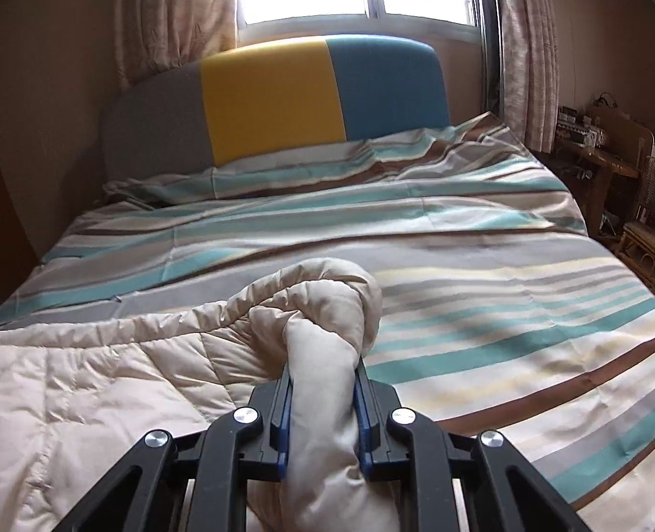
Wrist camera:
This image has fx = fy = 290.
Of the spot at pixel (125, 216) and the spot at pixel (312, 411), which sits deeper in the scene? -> the spot at pixel (125, 216)
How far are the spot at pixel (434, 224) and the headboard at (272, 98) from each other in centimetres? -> 58.3 centimeters
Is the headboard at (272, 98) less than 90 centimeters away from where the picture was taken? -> yes
